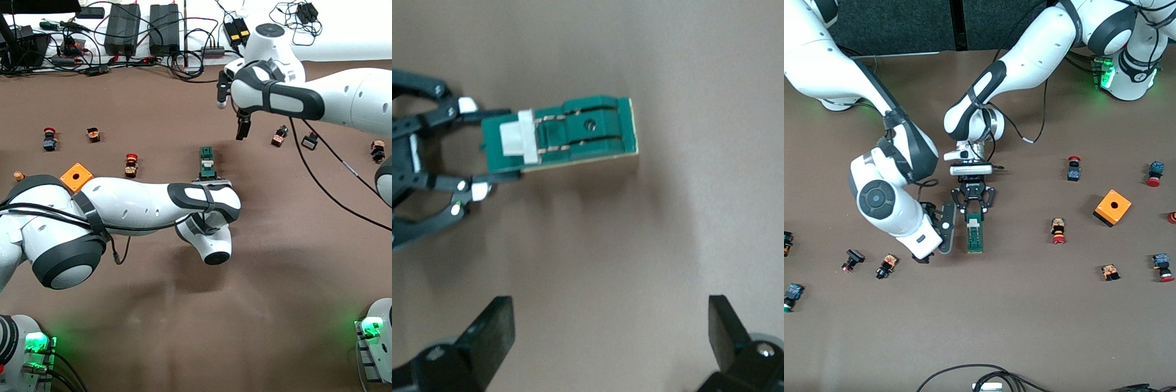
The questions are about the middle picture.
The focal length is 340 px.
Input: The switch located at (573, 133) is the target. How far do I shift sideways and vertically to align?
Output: Left by 30 mm, up by 87 mm
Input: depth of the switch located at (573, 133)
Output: 242 mm
